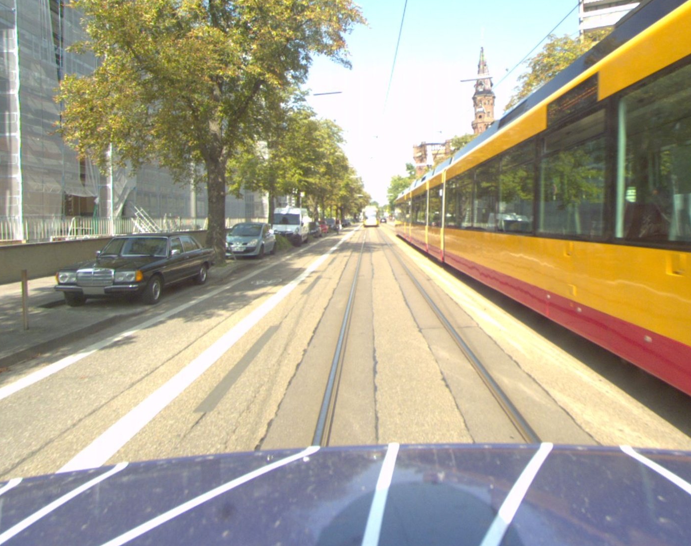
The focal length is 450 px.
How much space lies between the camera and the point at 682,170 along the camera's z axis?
19.1ft

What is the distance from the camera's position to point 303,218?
1138 inches

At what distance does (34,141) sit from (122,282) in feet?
65.0

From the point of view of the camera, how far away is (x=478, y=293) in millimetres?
9489

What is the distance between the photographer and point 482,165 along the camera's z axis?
26.3ft

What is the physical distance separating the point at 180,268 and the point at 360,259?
8.38 meters

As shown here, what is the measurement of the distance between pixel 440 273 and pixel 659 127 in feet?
32.4

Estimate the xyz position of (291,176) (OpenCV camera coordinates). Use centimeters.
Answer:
(-362, -688, 3209)

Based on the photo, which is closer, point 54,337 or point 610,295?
point 610,295

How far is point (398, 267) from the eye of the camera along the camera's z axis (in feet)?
48.7

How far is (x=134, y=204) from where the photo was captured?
1267 inches

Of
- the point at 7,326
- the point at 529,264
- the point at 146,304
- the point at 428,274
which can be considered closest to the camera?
the point at 529,264

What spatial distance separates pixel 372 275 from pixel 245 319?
212 inches

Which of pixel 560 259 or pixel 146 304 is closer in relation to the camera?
pixel 560 259

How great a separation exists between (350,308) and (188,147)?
9.88 metres

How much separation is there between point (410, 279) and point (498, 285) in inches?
205

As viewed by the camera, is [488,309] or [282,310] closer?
[488,309]

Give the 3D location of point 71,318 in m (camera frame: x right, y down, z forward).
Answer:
(-5.14, 0.81, 9.48)

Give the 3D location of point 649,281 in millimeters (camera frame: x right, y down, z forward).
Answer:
(2228, 67, 3097)

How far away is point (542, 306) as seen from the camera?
524 cm

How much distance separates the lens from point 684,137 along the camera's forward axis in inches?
215

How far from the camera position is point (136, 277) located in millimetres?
9697

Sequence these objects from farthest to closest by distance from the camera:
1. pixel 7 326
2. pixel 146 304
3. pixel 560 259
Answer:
pixel 146 304 > pixel 7 326 > pixel 560 259
